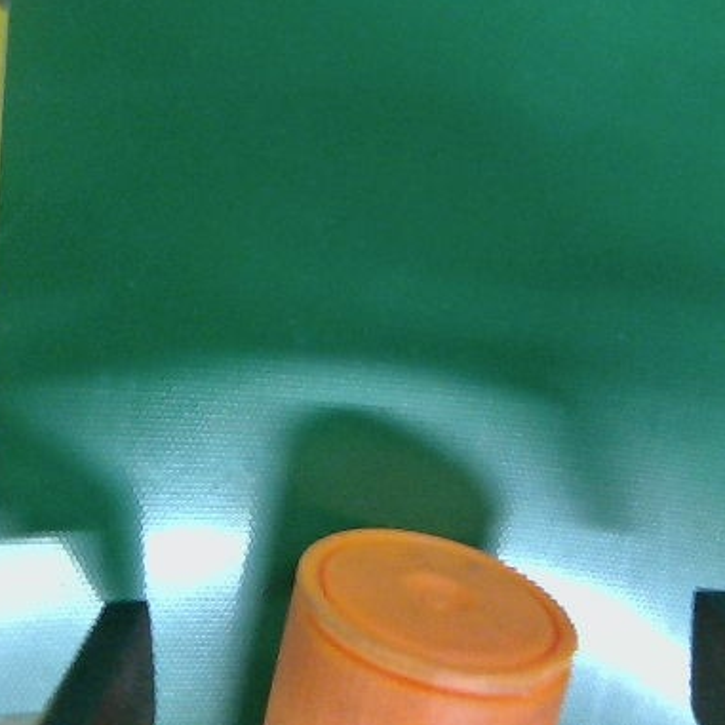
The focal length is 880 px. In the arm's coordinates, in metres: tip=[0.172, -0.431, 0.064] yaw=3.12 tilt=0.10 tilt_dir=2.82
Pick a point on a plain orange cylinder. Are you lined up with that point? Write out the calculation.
Plain orange cylinder: at (419, 647)
Where the gripper would land: (416, 621)
Offset right in the picture ≈ -0.004 m
Offset up in the picture ≈ 0.010 m (as if seen from straight overhead; perspective puts the point's pixel below the landing spot)
Picture right, in the arm's axes = (cos(yaw), sin(yaw)) = (cos(3.12), sin(3.12)) = (-1.000, 0.022)
Picture up, in the arm's axes = (-sin(yaw), cos(yaw)) = (-0.022, -1.000)
Move = offset right × picture right + offset up × picture up = -0.004 × (-1.000, 0.022) + 0.010 × (-0.022, -1.000) = (0.004, -0.010) m
Goal = tip + move = (0.172, -0.431) + (0.004, -0.010) = (0.176, -0.441) m
Distance to move = √(0.004² + (-0.010)²) = 0.011 m
Lined up (within 0.02 m)? 0.011 < 0.02, so yes
